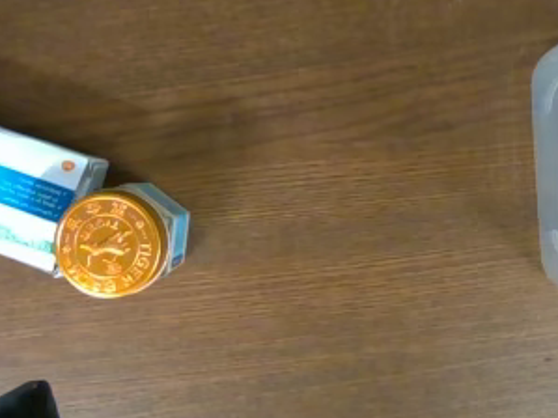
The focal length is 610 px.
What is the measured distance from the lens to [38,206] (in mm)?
250

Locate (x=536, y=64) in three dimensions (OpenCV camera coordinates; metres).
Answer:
(0.119, -0.067, 0.265)

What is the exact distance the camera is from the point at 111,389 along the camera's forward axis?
0.940 feet

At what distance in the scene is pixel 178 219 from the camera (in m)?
0.25

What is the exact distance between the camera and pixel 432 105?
269 millimetres

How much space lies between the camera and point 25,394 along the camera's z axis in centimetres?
9.3

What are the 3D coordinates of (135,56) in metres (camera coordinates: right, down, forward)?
(-0.062, -0.067, 0.277)

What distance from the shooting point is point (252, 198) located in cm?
27.7

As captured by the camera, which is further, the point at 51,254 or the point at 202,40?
the point at 202,40

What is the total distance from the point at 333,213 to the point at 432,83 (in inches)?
2.93

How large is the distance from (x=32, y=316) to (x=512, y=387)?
0.726 feet

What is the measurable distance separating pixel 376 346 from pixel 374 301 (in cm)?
2.1

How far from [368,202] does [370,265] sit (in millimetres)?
29

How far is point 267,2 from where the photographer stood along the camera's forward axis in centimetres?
27.2

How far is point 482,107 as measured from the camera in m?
0.27

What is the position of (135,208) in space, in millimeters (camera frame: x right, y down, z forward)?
(-51, 0, 227)

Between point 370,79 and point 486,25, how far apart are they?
0.06 m

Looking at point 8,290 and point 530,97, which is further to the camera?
point 8,290

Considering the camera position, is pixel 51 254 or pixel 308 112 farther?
pixel 308 112

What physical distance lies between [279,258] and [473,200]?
0.09m

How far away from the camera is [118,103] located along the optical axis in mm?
279
